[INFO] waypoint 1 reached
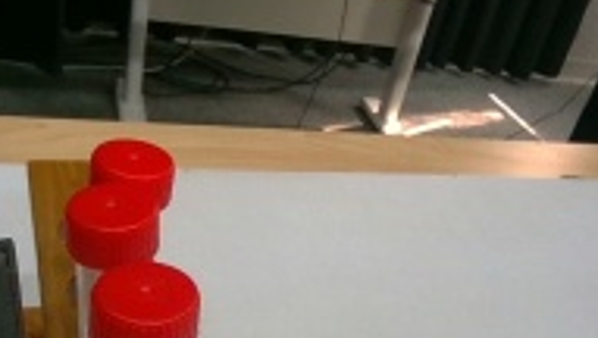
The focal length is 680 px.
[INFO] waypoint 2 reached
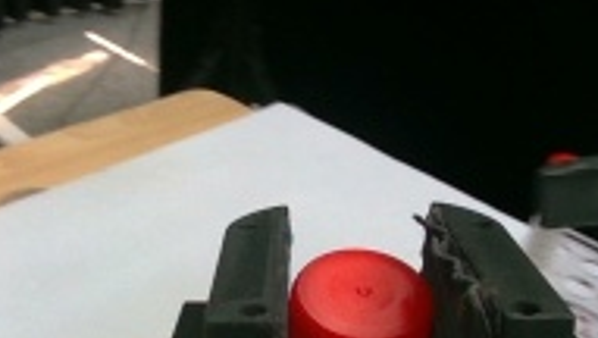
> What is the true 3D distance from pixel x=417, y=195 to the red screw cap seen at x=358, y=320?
I'd say 0.445 metres.
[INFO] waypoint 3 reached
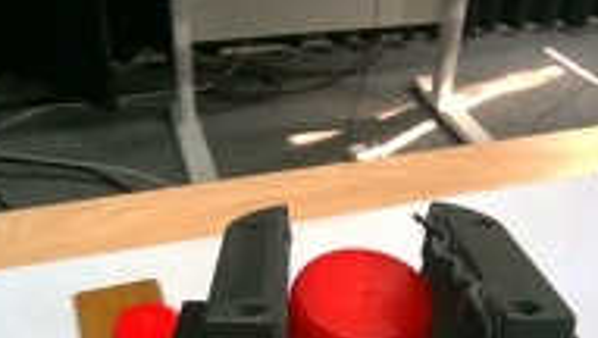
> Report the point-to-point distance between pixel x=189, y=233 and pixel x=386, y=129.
About 1.454 metres, straight-line.
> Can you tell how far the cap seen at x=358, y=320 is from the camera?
Close to 0.090 metres.
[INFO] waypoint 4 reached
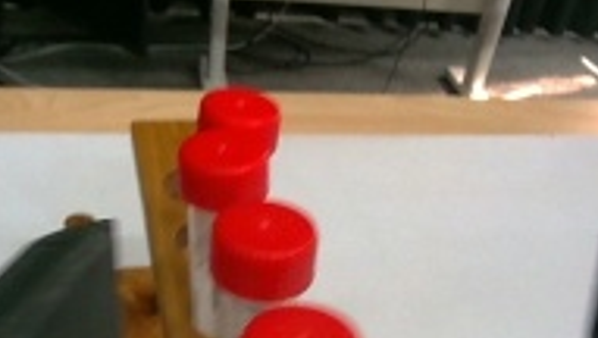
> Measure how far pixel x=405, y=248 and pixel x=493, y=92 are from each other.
About 1.803 metres apart.
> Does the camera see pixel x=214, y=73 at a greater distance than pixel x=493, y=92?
no
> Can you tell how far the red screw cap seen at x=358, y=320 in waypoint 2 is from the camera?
Close to 0.090 metres.
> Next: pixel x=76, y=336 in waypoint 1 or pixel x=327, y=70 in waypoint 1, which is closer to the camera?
pixel x=76, y=336 in waypoint 1
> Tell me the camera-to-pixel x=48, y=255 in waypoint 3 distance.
The depth is 0.457 metres.
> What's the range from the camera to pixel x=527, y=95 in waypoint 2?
I'd estimate 1.082 metres.
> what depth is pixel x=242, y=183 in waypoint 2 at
Somewhere near 0.505 metres.
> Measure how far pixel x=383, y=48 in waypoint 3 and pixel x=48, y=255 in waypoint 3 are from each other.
Around 2.036 metres, point to point.
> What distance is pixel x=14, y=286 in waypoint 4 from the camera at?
Close to 0.078 metres.
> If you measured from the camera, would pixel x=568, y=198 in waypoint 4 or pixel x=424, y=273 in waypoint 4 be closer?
Pixel x=424, y=273 in waypoint 4, it seems.
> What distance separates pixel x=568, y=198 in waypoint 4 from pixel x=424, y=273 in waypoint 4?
Estimated: 0.135 metres.
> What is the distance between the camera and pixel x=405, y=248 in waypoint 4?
Roughly 0.352 metres.
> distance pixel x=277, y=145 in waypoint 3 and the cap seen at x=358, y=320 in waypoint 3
1.711 metres or so.
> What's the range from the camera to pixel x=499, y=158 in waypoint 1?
0.598 metres, roughly.
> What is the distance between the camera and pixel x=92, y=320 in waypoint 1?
Looks like 0.125 metres.
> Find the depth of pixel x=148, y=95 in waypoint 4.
Roughly 0.495 metres.
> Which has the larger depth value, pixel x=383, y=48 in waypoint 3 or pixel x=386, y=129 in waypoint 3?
Pixel x=383, y=48 in waypoint 3 is the farther one.
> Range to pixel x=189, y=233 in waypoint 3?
Roughly 0.480 metres.
